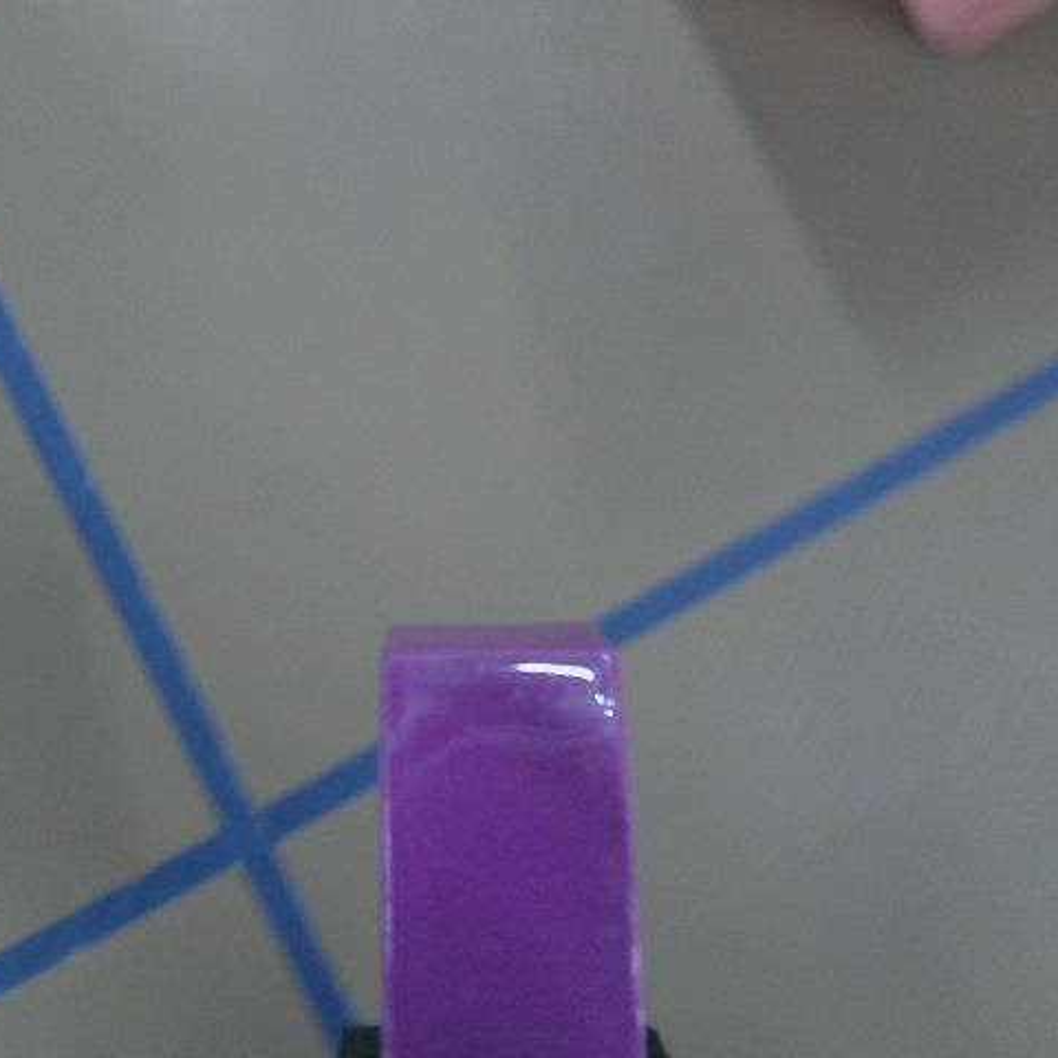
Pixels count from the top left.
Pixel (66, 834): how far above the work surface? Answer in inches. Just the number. 0.0
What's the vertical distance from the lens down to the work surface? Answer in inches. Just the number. 10.6
